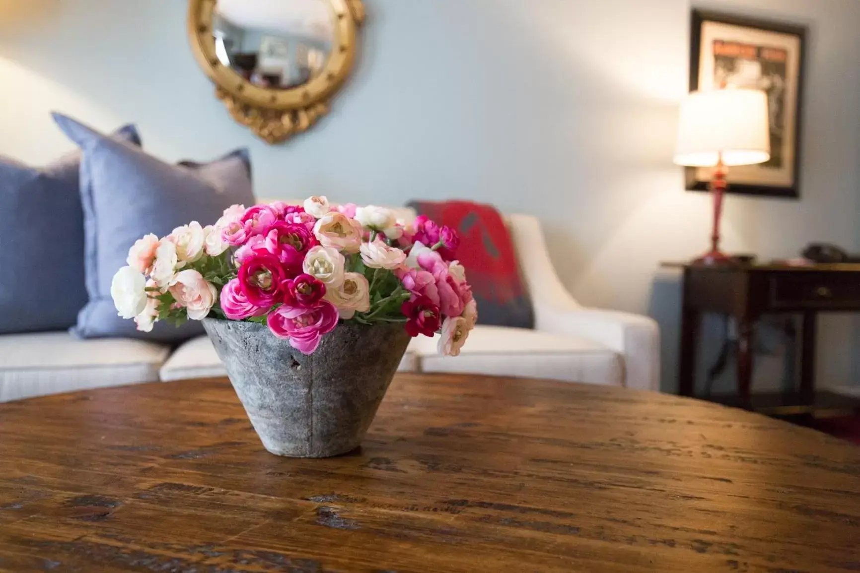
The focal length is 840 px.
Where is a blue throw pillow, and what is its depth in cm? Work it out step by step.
Pixel: (142, 211)
Edges: (87, 337), (166, 163)
Apparent size = √((166 − 87)² + (337 − 163)²) = 191 px
Actual size ≈ 41.2 cm
Depth = focal length × actual size ÷ apparent size = 840 × 41.2 ÷ 191 = 181.2 cm
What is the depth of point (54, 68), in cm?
223.8
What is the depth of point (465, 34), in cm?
249.6
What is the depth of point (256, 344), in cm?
102.7
